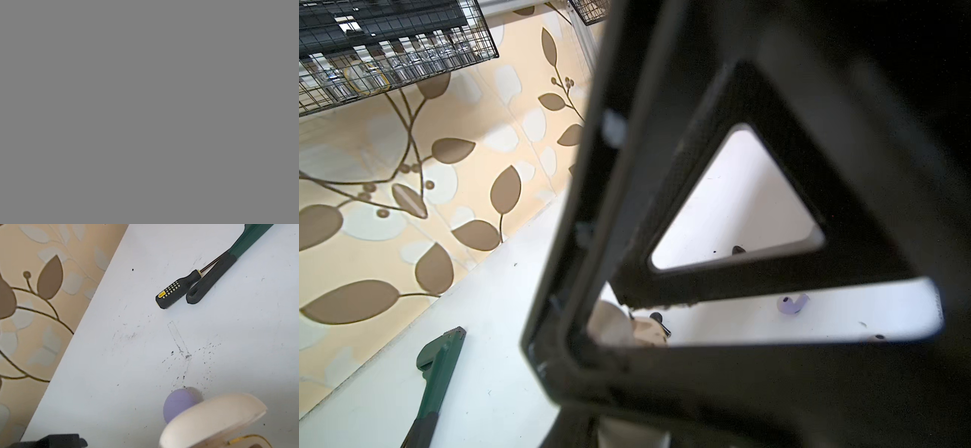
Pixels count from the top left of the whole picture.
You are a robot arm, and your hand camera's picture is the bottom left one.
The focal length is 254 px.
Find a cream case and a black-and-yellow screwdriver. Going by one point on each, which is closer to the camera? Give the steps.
Cream case: at (214, 420), depth ≈ 10.3 cm
Black-and-yellow screwdriver: at (179, 293), depth ≈ 45.5 cm
Comparison: 10.3 < 45.5
Closer to the camera: cream case
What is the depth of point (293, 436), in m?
0.266
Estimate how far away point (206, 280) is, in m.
0.434
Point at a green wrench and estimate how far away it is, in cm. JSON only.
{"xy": [238, 247], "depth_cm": 43.3}
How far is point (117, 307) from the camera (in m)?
0.565
